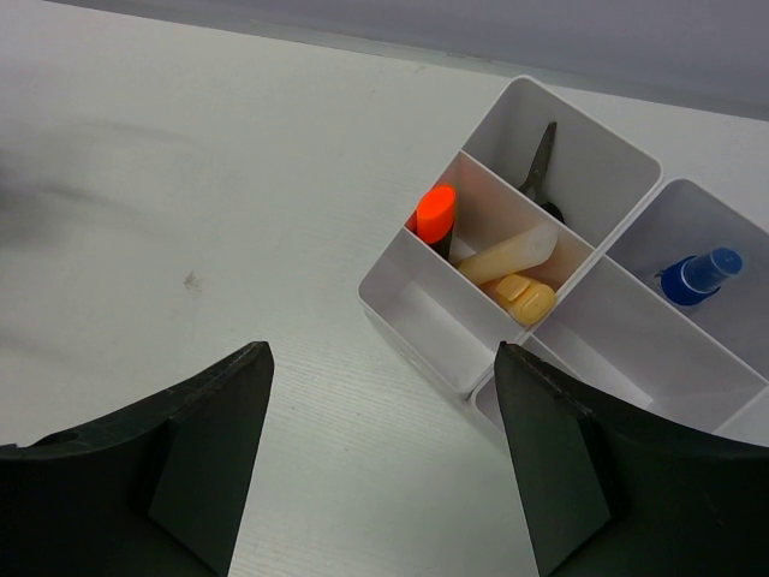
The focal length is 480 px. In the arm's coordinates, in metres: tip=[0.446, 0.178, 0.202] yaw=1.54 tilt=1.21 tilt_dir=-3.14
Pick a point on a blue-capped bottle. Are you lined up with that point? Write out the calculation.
Blue-capped bottle: pixel (697, 277)
Going straight down, the gripper lands at: (410, 414)
Offset right in the image: about 0.146 m
Offset up in the image: about 0.051 m
Image right, in the arm's axes = (cos(yaw), sin(yaw)) = (cos(1.54), sin(1.54)) = (0.031, 1.000)
Image up, in the arm's axes = (-sin(yaw), cos(yaw)) = (-1.000, 0.031)
Move = offset right * image right + offset up * image up = 0.146 * (0.031, 1.000) + 0.051 * (-1.000, 0.031) = (-0.046, 0.148) m
New position = tip + move = (0.446, 0.178) + (-0.046, 0.148) = (0.400, 0.326) m
Distance to move = sqrt((-0.046)^2 + 0.148^2) = 0.155 m
Lined up (within 0.02 m)? 0.155 >= 0.02, so no
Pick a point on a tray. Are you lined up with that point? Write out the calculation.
Tray: pixel (415, 331)
Going straight down, the gripper lands at: (410, 414)
Offset right in the image: about 0.005 m
Offset up in the image: about 0.058 m
Image right, in the arm's axes = (cos(yaw), sin(yaw)) = (cos(1.54), sin(1.54)) = (0.031, 1.000)
Image up, in the arm's axes = (-sin(yaw), cos(yaw)) = (-1.000, 0.031)
Move = offset right * image right + offset up * image up = 0.005 * (0.031, 1.000) + 0.058 * (-1.000, 0.031) = (-0.058, 0.007) m
New position = tip + move = (0.446, 0.178) + (-0.058, 0.007) = (0.388, 0.185) m
Distance to move = sqrt((-0.058)^2 + 0.007^2) = 0.058 m
Lined up (within 0.02 m)? 0.058 >= 0.02, so no
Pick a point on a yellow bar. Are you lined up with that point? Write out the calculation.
Yellow bar: pixel (529, 296)
Going straight down, the gripper lands at: (410, 414)
Offset right in the image: about 0.067 m
Offset up in the image: about 0.046 m
Image right, in the arm's axes = (cos(yaw), sin(yaw)) = (cos(1.54), sin(1.54)) = (0.031, 1.000)
Image up, in the arm's axes = (-sin(yaw), cos(yaw)) = (-1.000, 0.031)
Move = offset right * image right + offset up * image up = 0.067 * (0.031, 1.000) + 0.046 * (-1.000, 0.031) = (-0.044, 0.068) m
New position = tip + move = (0.446, 0.178) + (-0.044, 0.068) = (0.402, 0.246) m
Distance to move = sqrt((-0.044)^2 + 0.068^2) = 0.081 m
Lined up (within 0.02 m)? 0.081 >= 0.02, so no
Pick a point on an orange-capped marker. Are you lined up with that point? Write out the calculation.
Orange-capped marker: pixel (435, 214)
Going straight down, the gripper lands at: (410, 414)
Offset right in the image: about 0.021 m
Offset up in the image: about 0.098 m
Image right, in the arm's axes = (cos(yaw), sin(yaw)) = (cos(1.54), sin(1.54)) = (0.031, 1.000)
Image up, in the arm's axes = (-sin(yaw), cos(yaw)) = (-1.000, 0.031)
Move = offset right * image right + offset up * image up = 0.021 * (0.031, 1.000) + 0.098 * (-1.000, 0.031) = (-0.097, 0.024) m
New position = tip + move = (0.446, 0.178) + (-0.097, 0.024) = (0.349, 0.202) m
Distance to move = sqrt((-0.097)^2 + 0.024^2) = 0.100 m
Lined up (within 0.02 m)? 0.100 >= 0.02, so no
